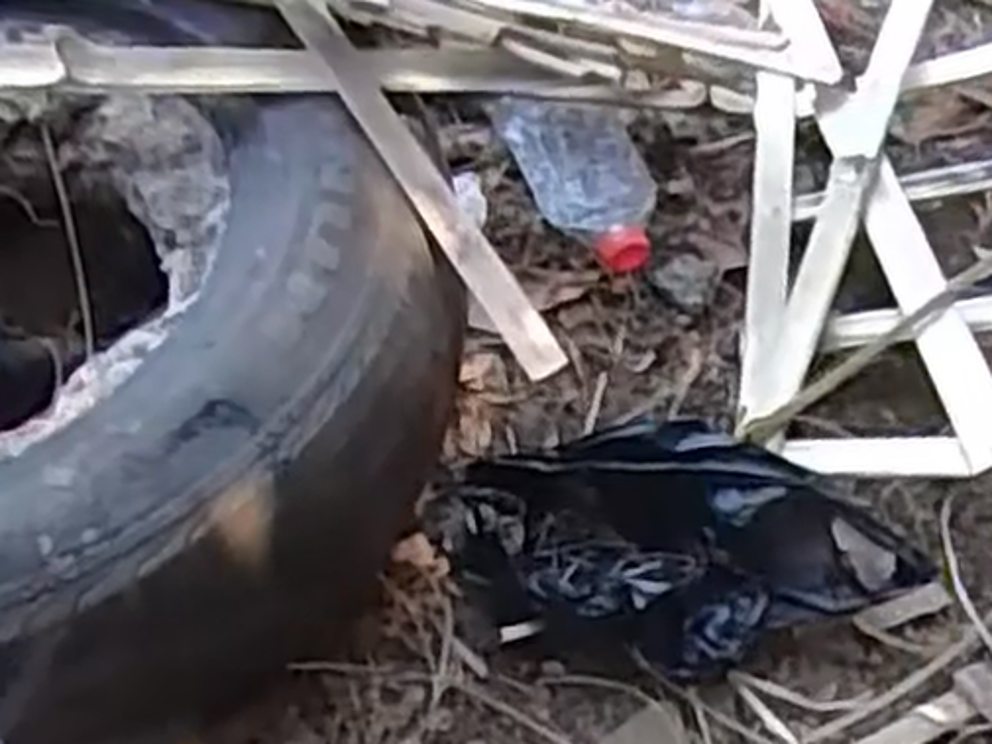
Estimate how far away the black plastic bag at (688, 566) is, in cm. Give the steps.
Edges: (487, 618), (886, 524)
True size ≈ 23.9 cm
Size in pixels = √((886 - 487)² + (618 - 524)²) = 410 px
Focal length ≈ 1480 px
Distance = focal length · true size / size in pixels = 1480 · 23.9 / 410 = 86.3 cm
